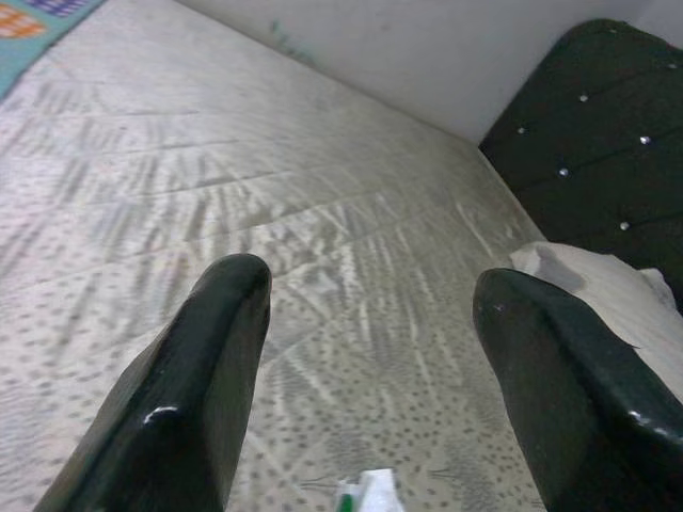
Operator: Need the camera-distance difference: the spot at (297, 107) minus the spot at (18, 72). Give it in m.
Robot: 0.423
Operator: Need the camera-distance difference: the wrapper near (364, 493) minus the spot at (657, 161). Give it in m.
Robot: -0.621
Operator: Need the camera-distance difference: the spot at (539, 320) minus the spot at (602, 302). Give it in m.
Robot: -0.663
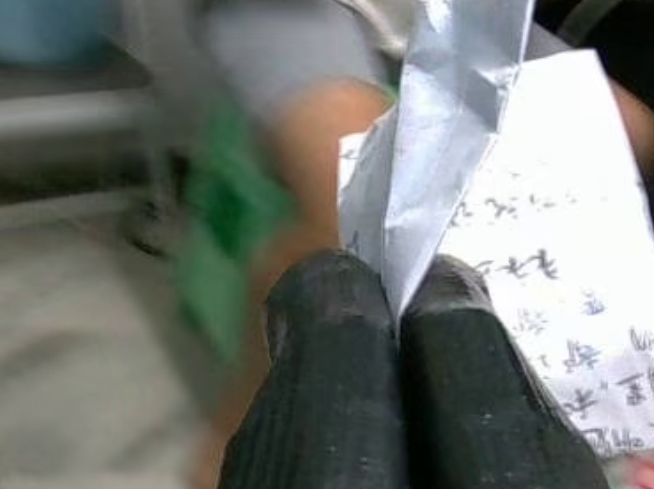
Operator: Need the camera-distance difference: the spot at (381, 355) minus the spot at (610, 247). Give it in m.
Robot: -0.051
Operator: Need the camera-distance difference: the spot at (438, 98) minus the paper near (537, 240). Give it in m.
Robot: -0.023
